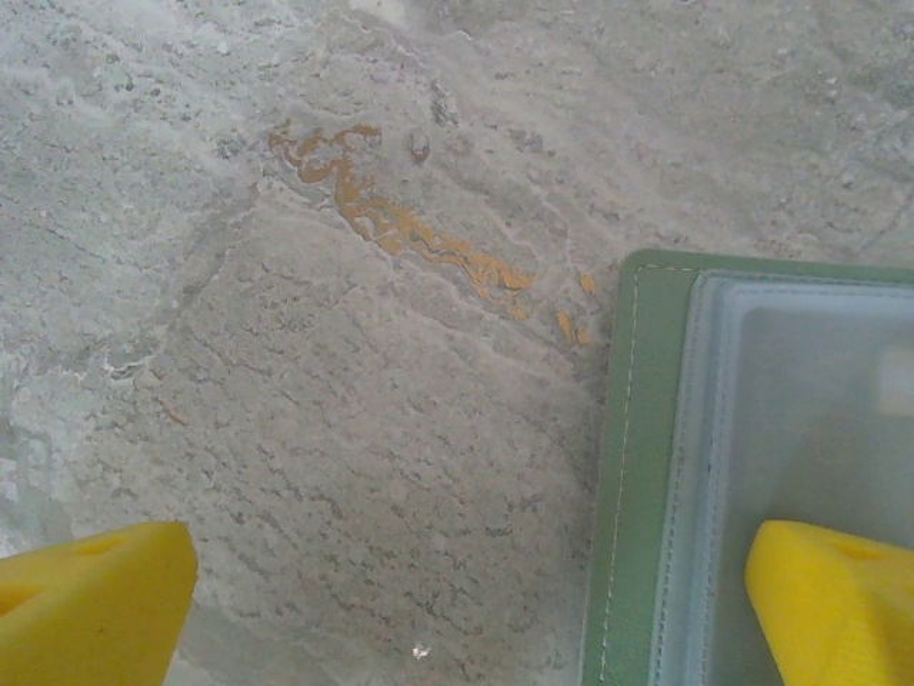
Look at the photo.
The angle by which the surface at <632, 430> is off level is 26 degrees.
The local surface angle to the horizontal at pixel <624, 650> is 3 degrees.
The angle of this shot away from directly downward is 14 degrees.
